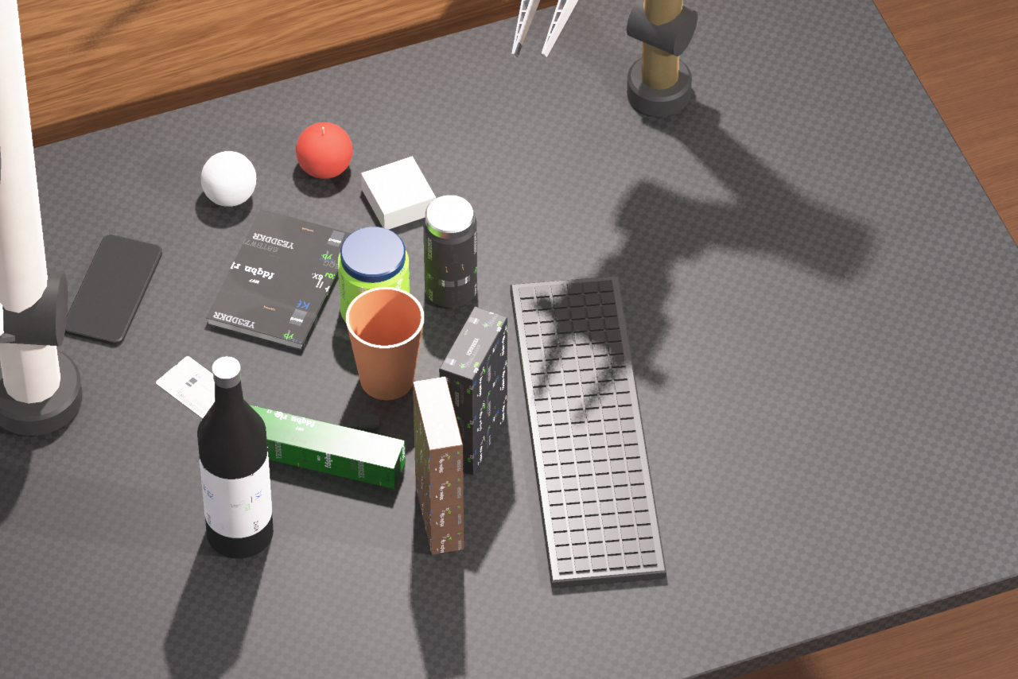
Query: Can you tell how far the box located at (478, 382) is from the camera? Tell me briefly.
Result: 15.2 feet from the camera.
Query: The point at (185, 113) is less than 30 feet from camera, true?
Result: Yes.
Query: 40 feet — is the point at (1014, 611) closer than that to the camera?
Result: Yes.
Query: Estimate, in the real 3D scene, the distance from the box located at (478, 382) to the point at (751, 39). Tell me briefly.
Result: About 2.5 feet.
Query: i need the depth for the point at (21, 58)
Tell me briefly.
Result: I'd say 14.4 feet.
